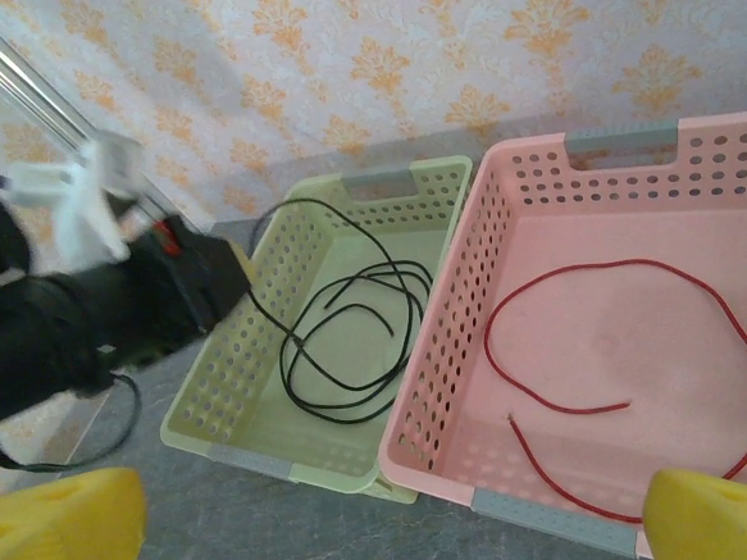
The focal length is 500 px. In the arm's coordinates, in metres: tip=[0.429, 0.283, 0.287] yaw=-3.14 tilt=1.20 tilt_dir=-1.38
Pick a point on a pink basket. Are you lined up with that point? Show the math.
Pink basket: pixel (593, 173)
Going straight down, the gripper lands: below the picture
Offset right in the picture: about 0.083 m
Offset up in the picture: about 0.312 m
Picture right, in the arm's axes = (cos(yaw), sin(yaw)) = (cos(-3.14), sin(-3.14)) = (-1.000, -0.002)
Picture up, in the arm's axes = (-sin(yaw), cos(yaw)) = (0.002, -1.000)
Move = offset right * picture right + offset up * picture up = 0.083 * (-1.000, -0.002) + 0.312 * (0.002, -1.000) = (-0.082, -0.312) m
New position = tip + move = (0.429, 0.283) + (-0.082, -0.312) = (0.347, -0.029) m
Distance to move = sqrt((-0.082)^2 + (-0.312)^2) = 0.323 m
Lined up (within 0.02 m)? 0.323 >= 0.02, so no
